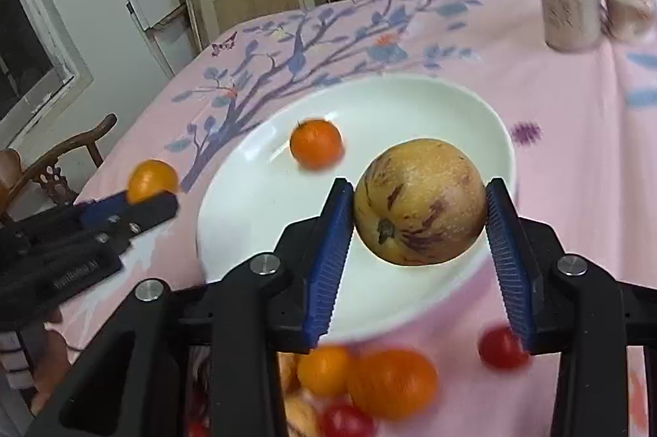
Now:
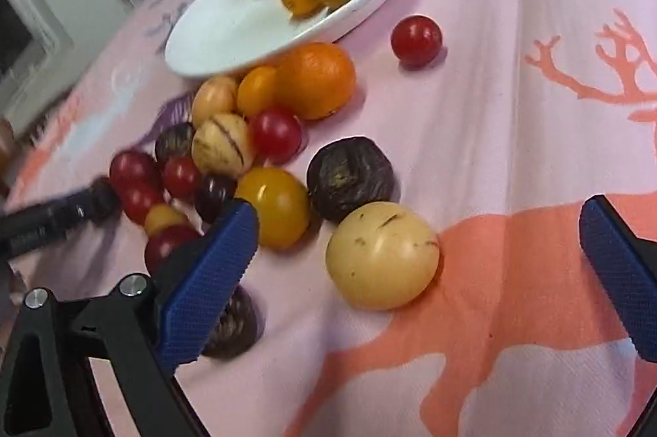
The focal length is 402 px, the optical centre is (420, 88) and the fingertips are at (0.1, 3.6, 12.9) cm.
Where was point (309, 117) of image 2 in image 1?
[383, 415]
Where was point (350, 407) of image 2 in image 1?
out of view
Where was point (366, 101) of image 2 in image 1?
[446, 399]
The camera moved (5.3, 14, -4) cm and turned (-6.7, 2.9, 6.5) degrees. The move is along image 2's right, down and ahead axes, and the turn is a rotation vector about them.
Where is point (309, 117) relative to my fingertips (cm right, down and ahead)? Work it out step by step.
Same point in image 1: (383, 415)
Lens distortion: too large to triangulate
Depth by eye ≈ 21.7 cm
Right of the camera ≈ -6.2 cm
Down from the camera ≈ 1.6 cm
From the fingertips = (right, down, depth) - fingertips = (-6.2, 1.6, 21.7) - (0.1, 3.6, 12.9) = (-6.3, -2.0, 8.8) cm
Would closing now pinch that exact spot? no
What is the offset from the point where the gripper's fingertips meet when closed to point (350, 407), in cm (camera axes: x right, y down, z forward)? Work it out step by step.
Same point in image 1: out of view, so can't triangulate
Depth by eye ≈ 11.1 cm
Right of the camera ≈ -2.6 cm
Down from the camera ≈ 11.7 cm
From the fingertips = (right, down, depth) - fingertips = (-2.6, 11.7, 11.1) - (0.1, 3.6, 12.9) = (-2.7, 8.1, -1.8) cm
Would closing now pinch that exact spot? no
